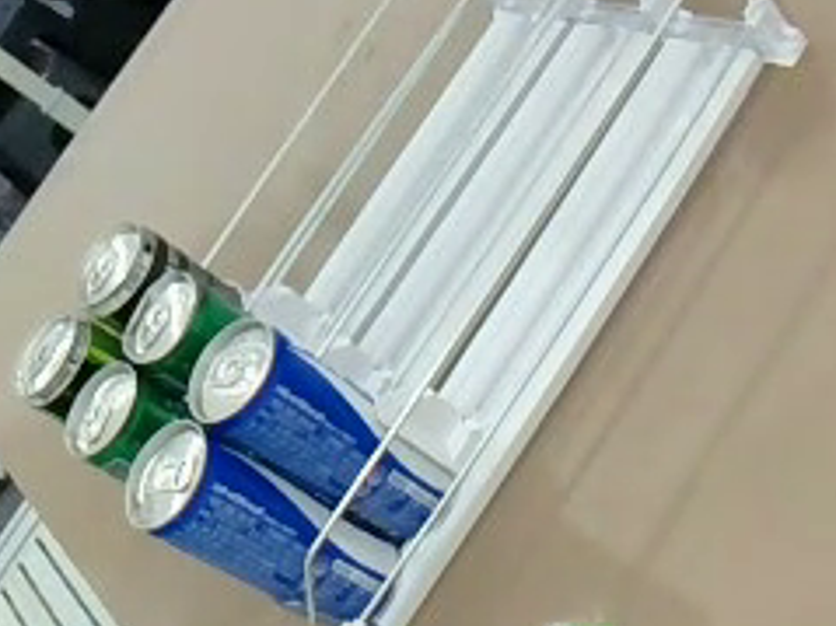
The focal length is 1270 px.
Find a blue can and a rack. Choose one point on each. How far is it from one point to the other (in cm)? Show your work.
Blue can: at (201, 498), depth ≈ 53.0 cm
Rack: at (466, 246), depth ≈ 69.3 cm
Difference across the image ≈ 18.0 cm
Depth difference = 69.3 - 53.0 = 16.3 cm
Distance = √(difference across the image² + depth difference²) = √(18.0² + 16.3²) = 24.3 cm
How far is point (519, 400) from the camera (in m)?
0.606
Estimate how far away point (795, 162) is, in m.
0.565
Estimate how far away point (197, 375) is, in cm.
56.0
